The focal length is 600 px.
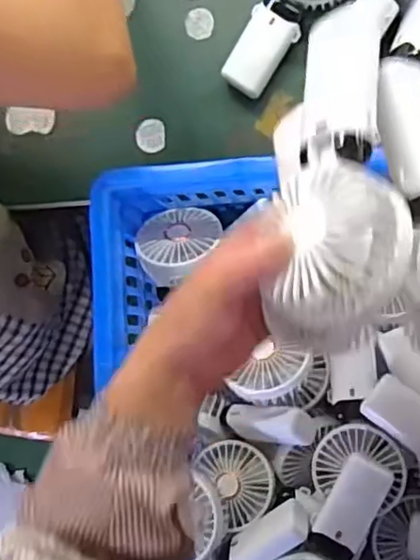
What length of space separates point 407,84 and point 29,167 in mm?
446

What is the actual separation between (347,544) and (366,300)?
0.298 m

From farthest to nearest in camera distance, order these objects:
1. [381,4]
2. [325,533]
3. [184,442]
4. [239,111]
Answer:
[239,111]
[381,4]
[325,533]
[184,442]

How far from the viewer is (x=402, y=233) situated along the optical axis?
0.305 meters

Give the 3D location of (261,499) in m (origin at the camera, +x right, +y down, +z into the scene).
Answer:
(0.052, 0.218, 0.575)

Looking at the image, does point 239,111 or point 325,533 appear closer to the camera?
point 325,533

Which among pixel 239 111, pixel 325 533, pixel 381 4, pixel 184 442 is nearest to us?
pixel 184 442

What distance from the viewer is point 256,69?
612 millimetres

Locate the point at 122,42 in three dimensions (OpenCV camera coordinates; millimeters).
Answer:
(-71, -200, 550)

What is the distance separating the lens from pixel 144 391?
350 millimetres

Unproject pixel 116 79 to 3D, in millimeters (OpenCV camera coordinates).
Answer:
(-76, -169, 548)

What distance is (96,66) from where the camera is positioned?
536mm

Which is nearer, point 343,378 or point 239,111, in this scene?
point 343,378

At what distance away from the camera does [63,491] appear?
0.346m

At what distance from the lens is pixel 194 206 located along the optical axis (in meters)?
0.633

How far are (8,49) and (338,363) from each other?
1.229ft

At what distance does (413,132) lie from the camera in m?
0.360

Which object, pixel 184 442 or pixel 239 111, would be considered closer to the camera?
pixel 184 442

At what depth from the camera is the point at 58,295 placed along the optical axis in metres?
0.754

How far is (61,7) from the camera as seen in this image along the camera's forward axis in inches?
20.50

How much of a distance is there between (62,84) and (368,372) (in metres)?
0.363

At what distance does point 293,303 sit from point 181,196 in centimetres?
33.4

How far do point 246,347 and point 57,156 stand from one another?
0.391 meters
